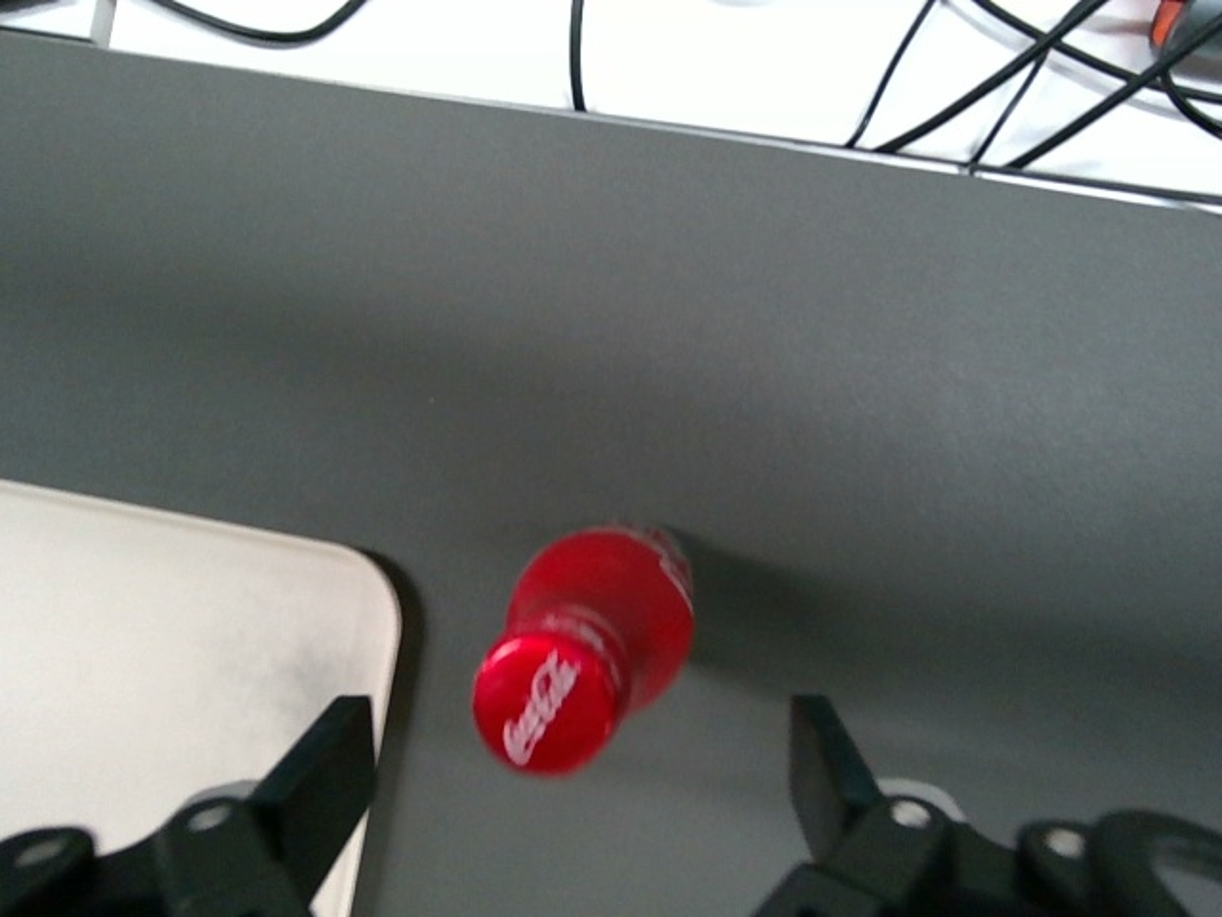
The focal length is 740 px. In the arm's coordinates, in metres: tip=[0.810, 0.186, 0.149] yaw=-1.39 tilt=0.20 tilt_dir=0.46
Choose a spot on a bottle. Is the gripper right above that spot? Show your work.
Bottle: pixel (596, 640)
Spot straight below the gripper: (573, 712)
Error right in the image ≈ 0.009 m
Error up in the image ≈ 0.020 m
Image right, in the arm's axes = (cos(yaw), sin(yaw)) = (cos(-1.39), sin(-1.39)) = (0.180, -0.984)
Image up, in the arm's axes = (-sin(yaw), cos(yaw)) = (0.984, 0.180)
Move = error right × image right + error up × image up = 0.009 × (0.180, -0.984) + 0.020 × (0.984, 0.180) = (0.021, -0.005) m
New position = tip + move = (0.810, 0.186) + (0.021, -0.005) = (0.831, 0.181) m
Length of the move = √(0.021² + (-0.005)²) = 0.022 m
Lined up (within 0.02 m)? 0.022 ≥ 0.02, so no
